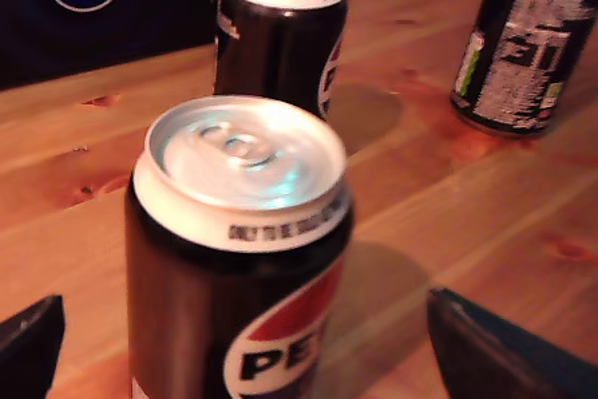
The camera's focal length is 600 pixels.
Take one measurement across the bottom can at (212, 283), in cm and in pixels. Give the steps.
Actual size ≈ 5.9 cm
Edges: (127, 283), (337, 283)
Apparent size = 337 − 127 = 210 px
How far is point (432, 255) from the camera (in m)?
0.301
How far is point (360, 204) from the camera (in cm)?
33.0
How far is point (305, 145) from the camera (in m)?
0.168
